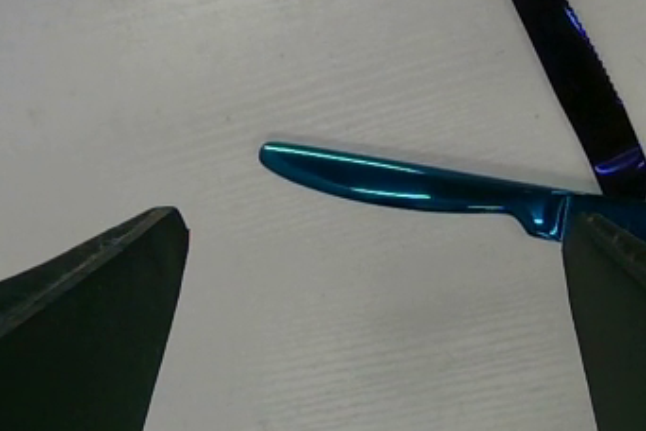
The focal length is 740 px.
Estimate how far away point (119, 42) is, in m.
0.27
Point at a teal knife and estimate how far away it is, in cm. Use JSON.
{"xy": [408, 184], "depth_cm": 26.9}
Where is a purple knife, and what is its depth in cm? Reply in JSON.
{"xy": [560, 46], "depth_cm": 26.0}
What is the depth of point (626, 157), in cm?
26.3
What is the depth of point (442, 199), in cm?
26.8
